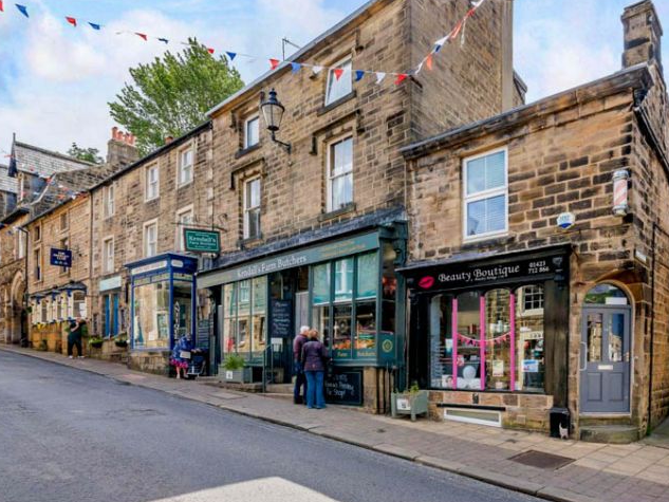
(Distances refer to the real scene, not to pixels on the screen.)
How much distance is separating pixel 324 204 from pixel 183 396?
5695mm

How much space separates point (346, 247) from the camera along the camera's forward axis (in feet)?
38.5

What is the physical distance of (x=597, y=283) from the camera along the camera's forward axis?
8.40 metres

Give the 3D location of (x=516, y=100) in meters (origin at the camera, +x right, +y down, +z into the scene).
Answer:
(6.11, -5.04, 17.54)

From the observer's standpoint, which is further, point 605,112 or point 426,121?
point 426,121

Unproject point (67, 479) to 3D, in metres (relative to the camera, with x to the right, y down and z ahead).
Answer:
(-2.86, 2.44, 5.89)

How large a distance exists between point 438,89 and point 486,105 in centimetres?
272

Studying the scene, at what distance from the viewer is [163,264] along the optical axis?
1750 centimetres

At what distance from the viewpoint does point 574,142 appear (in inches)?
340

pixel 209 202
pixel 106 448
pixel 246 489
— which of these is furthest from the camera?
pixel 209 202

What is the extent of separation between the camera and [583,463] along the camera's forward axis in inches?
276

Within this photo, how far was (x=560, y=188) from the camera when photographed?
8.73 m

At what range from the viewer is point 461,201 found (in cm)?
1033

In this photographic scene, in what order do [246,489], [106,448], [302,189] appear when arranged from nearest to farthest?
[246,489] → [106,448] → [302,189]

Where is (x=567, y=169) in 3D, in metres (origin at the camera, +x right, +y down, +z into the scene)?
(3.86, -1.35, 8.68)

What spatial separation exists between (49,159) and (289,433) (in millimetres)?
31048

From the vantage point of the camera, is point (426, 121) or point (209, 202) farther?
point (209, 202)

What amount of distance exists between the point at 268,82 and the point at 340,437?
1056 centimetres

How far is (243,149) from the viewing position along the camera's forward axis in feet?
53.2

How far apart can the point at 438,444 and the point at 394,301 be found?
11.9 ft

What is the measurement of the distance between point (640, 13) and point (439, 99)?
446 cm

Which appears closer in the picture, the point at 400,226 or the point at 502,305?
the point at 502,305

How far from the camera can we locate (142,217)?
21087 millimetres
